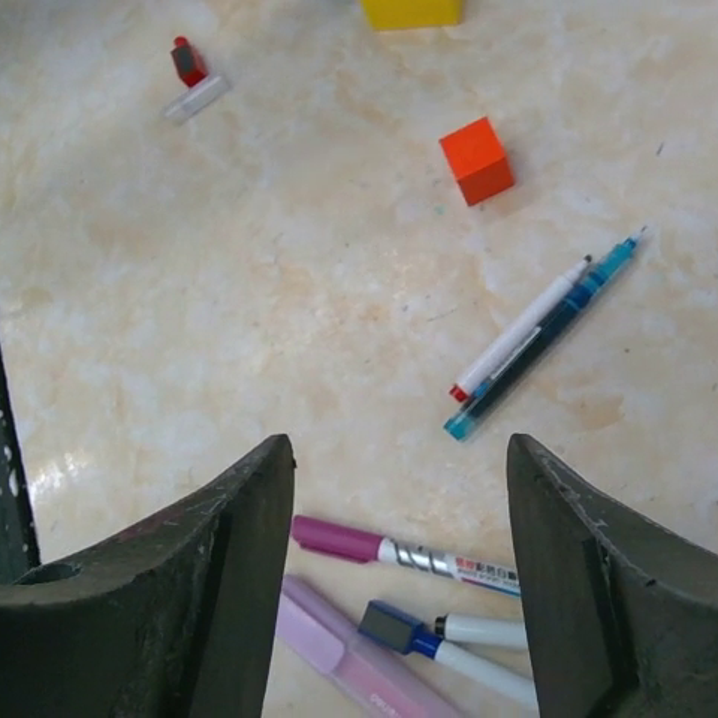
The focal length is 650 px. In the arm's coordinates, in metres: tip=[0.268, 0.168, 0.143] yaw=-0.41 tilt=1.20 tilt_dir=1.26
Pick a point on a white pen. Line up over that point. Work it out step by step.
White pen: pixel (516, 332)
Going straight down, the gripper lands at: (484, 508)
Offset right in the picture: about 0.017 m
Offset up in the picture: about 0.075 m
Picture right, in the arm's axes = (cos(yaw), sin(yaw)) = (cos(-0.41), sin(-0.41)) = (0.917, -0.399)
Picture up, in the arm's axes = (-sin(yaw), cos(yaw)) = (0.399, 0.917)
Move = offset right * picture right + offset up * picture up = 0.017 * (0.917, -0.399) + 0.075 * (0.399, 0.917) = (0.046, 0.062) m
Goal = tip + move = (0.268, 0.168) + (0.046, 0.062) = (0.314, 0.230) m
Length of the move = sqrt(0.046^2 + 0.062^2) = 0.077 m
Lined up already (within 0.02 m)? 0.077 >= 0.02, so no
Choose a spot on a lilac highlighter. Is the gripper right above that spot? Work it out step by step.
Lilac highlighter: pixel (349, 658)
Going straight down, the gripper lands at: (484, 508)
Offset right in the picture: about -0.054 m
Offset up in the picture: about -0.058 m
Picture right, in the arm's axes = (cos(yaw), sin(yaw)) = (cos(-0.41), sin(-0.41)) = (0.917, -0.399)
Picture up, in the arm's axes = (-sin(yaw), cos(yaw)) = (0.399, 0.917)
Move = offset right * picture right + offset up * picture up = -0.054 * (0.917, -0.399) + (-0.058) * (0.399, 0.917) = (-0.073, -0.032) m
Goal = tip + move = (0.268, 0.168) + (-0.073, -0.032) = (0.195, 0.136) m
Length of the move = sqrt((-0.073)^2 + (-0.032)^2) = 0.080 m
Lined up (within 0.02 m)? 0.080 >= 0.02, so no
